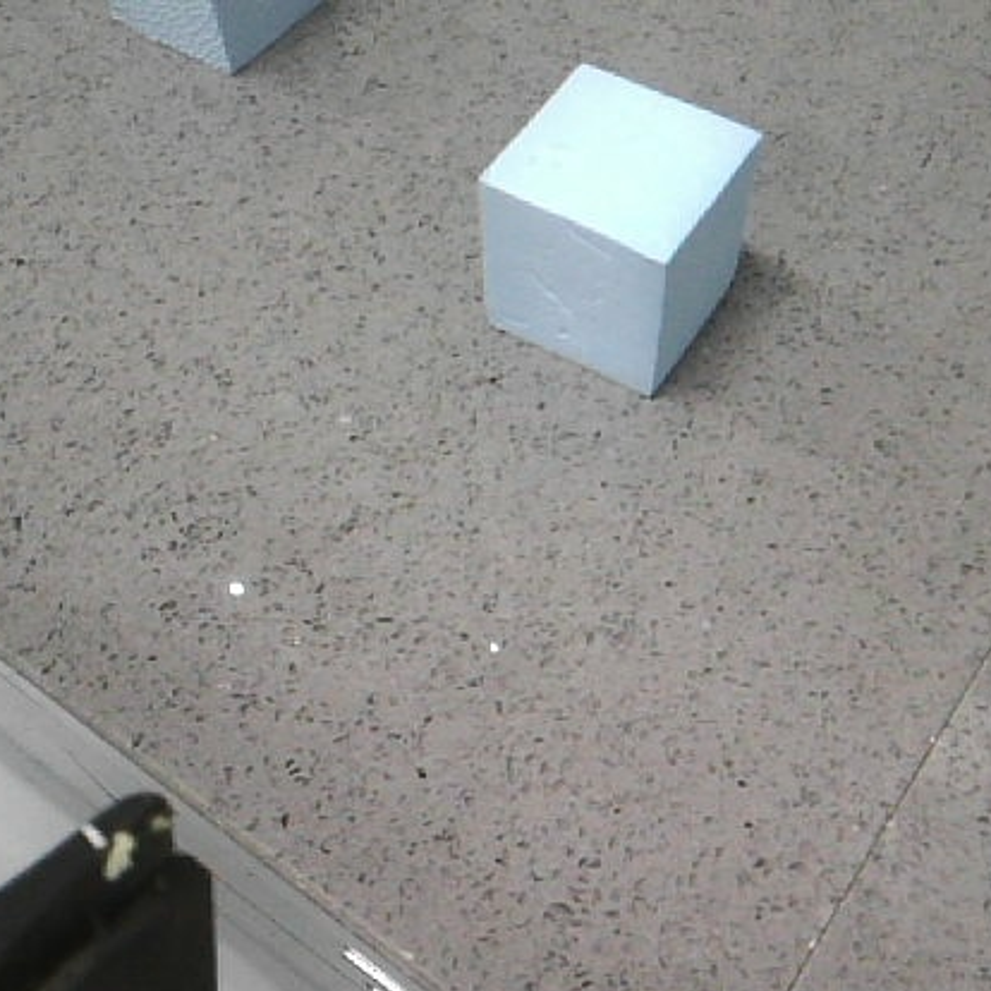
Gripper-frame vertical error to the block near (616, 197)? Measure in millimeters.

Shift 47mm up.

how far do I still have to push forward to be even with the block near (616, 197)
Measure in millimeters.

The block near (616, 197) is 239mm ahead.

